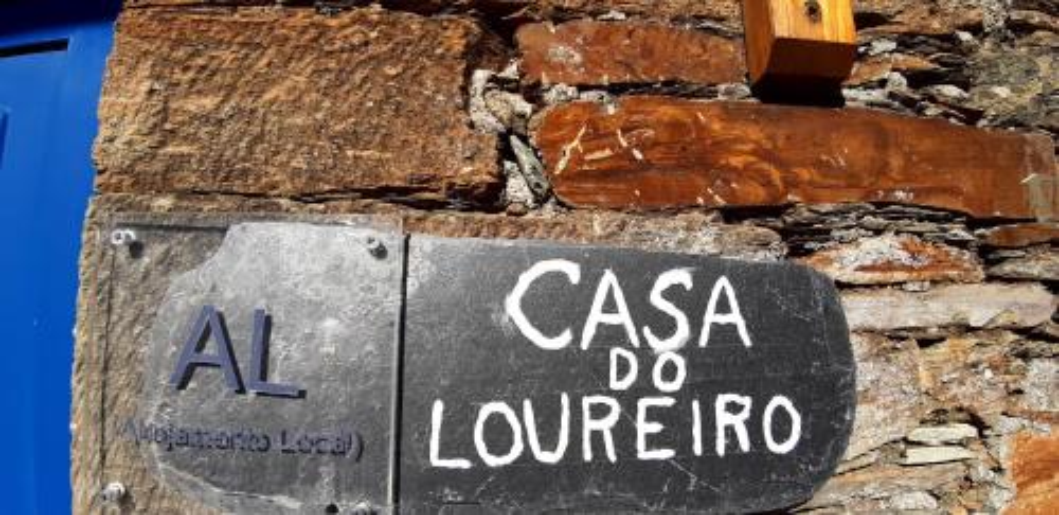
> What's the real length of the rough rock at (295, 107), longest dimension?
27.0 centimetres
